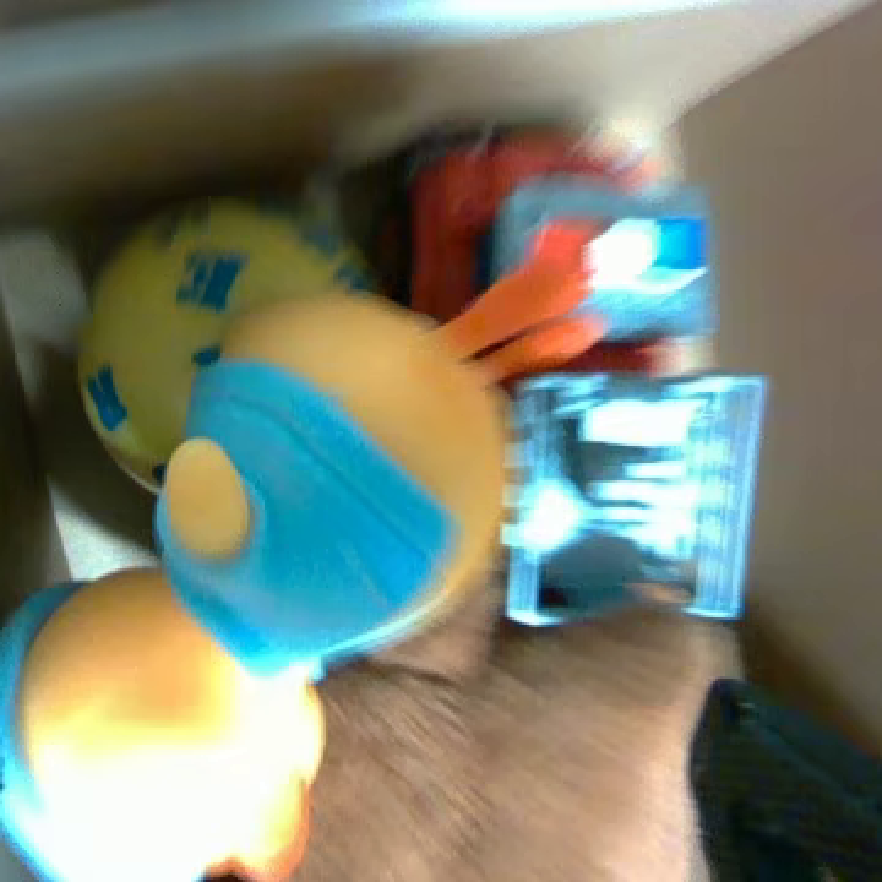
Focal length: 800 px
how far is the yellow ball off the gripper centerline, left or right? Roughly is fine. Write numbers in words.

Left by two centimetres

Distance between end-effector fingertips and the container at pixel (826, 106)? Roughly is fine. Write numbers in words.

Fifteen centimetres

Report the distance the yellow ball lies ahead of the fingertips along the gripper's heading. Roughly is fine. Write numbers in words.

Seven centimetres

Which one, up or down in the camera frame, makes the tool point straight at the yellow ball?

Up

